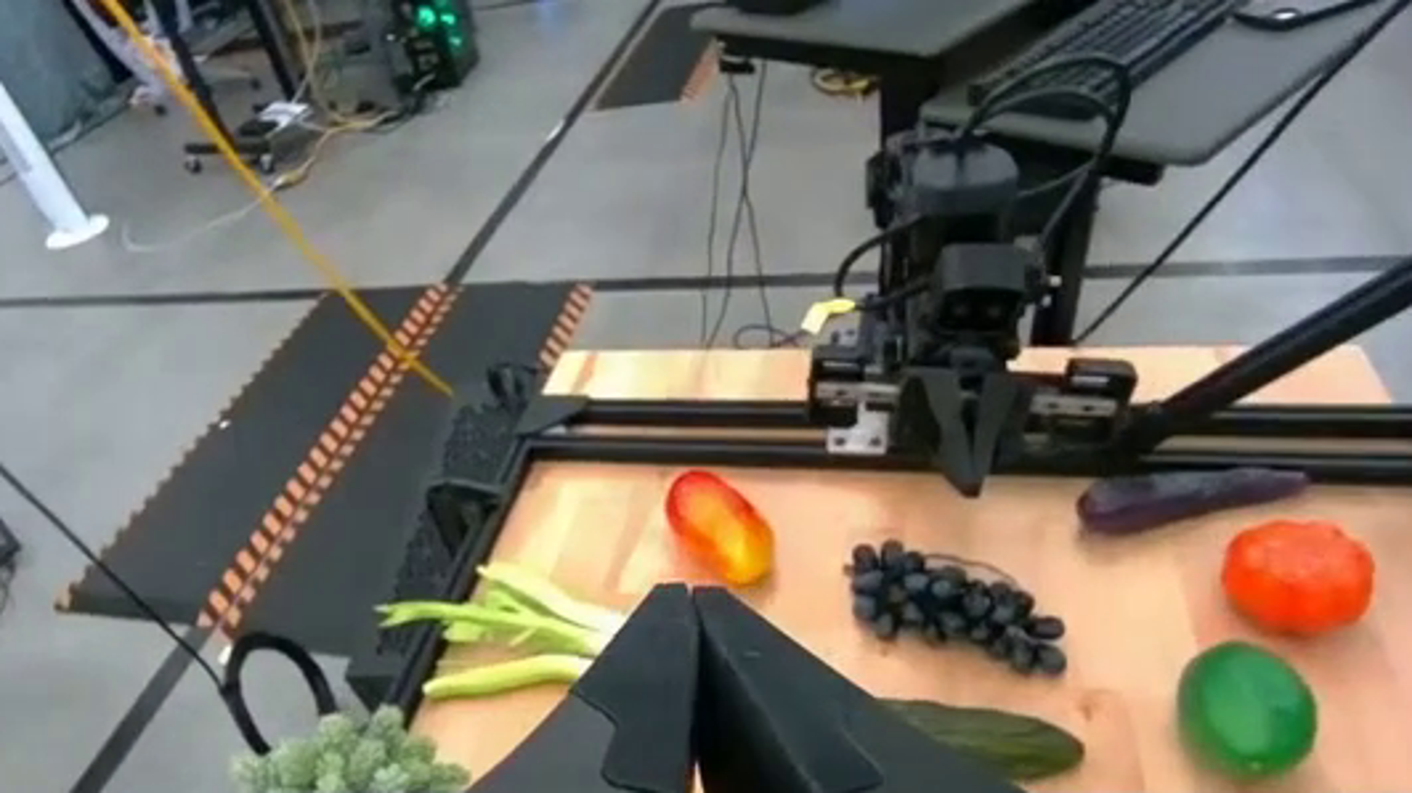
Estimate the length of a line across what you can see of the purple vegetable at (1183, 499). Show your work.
Real span ≈ 16.5 cm
Edge pixels: (1078, 509), (1303, 488)
Span in pixels = √((1303 - 1078)² + (509 - 488)²) = 226 px
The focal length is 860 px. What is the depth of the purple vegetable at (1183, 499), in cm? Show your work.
Distance from the camera = focal length · real span / span in pixels = 860 · 16.5 / 226 = 62.8 cm
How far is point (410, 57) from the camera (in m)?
4.836
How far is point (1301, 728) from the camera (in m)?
0.465
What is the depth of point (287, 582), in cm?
204.6
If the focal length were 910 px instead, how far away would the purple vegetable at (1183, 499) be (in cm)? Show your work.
Distance from the camera = focal length · real span / span in pixels = 910 · 16.5 / 226 = 66.4 cm
